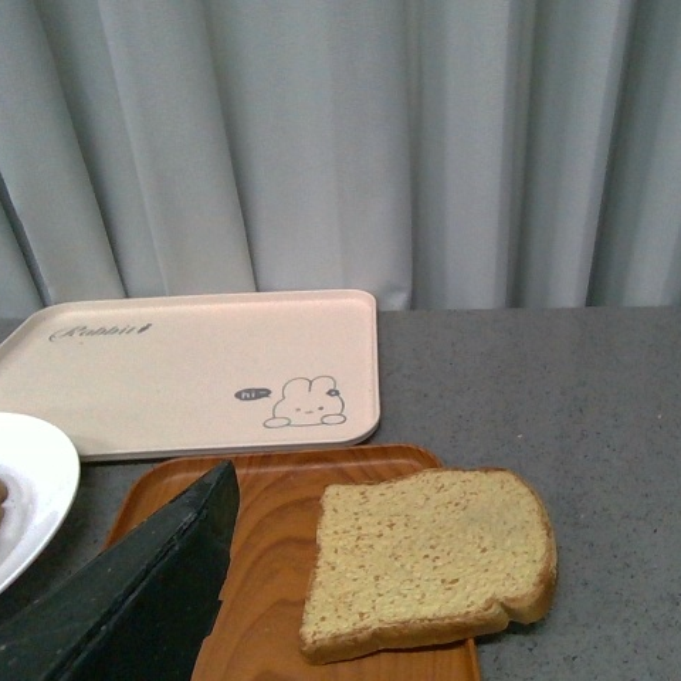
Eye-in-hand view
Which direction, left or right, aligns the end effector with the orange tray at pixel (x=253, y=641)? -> left
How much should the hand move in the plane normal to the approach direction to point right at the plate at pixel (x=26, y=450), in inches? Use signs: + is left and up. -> [+12, -8]
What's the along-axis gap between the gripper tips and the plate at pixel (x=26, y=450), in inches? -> 10
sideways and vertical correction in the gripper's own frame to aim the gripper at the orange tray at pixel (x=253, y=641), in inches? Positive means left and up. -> [+4, -9]
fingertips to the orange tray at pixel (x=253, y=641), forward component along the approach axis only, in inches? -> 4
